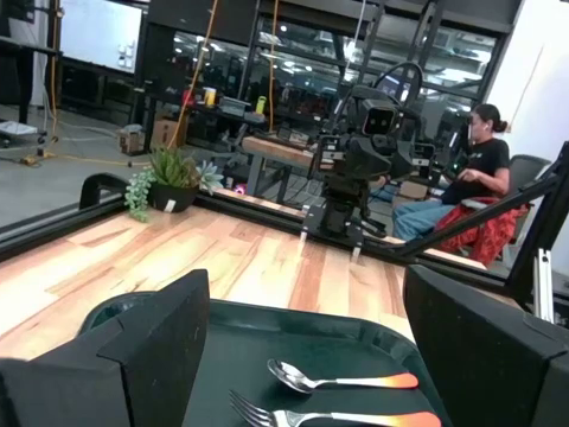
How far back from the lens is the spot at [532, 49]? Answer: 387.5 centimetres
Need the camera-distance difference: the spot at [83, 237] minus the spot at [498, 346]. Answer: 47.2 centimetres
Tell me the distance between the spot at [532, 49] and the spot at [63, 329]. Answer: 474.6 centimetres
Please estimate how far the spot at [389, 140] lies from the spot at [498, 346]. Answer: 55.2 centimetres
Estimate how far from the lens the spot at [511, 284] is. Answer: 77.1 centimetres
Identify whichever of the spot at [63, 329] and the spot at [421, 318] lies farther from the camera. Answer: the spot at [63, 329]
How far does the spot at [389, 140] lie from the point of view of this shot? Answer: 59.1 centimetres
